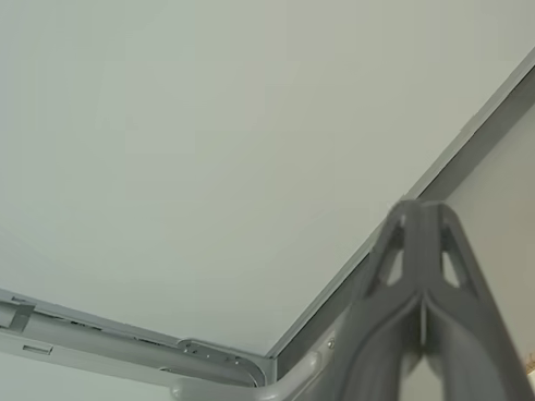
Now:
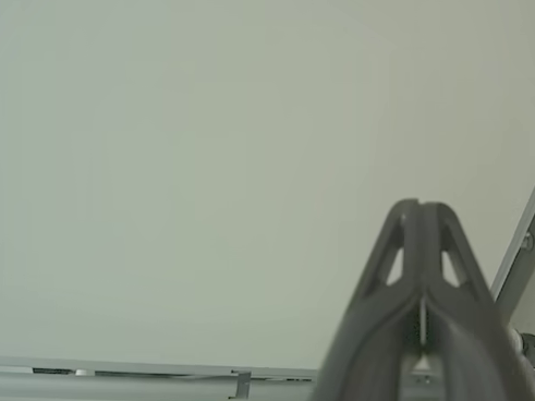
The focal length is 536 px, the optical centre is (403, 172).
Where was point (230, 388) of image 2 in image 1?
[4, 316]
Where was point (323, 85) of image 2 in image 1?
[227, 28]
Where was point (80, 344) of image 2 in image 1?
out of view
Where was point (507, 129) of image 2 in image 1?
[394, 137]
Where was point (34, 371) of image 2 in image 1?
out of view
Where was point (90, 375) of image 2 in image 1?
out of view
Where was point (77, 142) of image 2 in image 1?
out of view
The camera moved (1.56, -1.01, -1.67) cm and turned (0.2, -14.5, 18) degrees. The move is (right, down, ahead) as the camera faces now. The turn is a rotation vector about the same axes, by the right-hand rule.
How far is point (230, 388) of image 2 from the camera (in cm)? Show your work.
Same point in image 1: (4, 316)
Lens distortion: too large to triangulate
Depth ≈ 89.9 cm
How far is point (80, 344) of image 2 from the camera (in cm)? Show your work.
Same point in image 1: out of view, so can't triangulate
Depth ≈ 86.0 cm
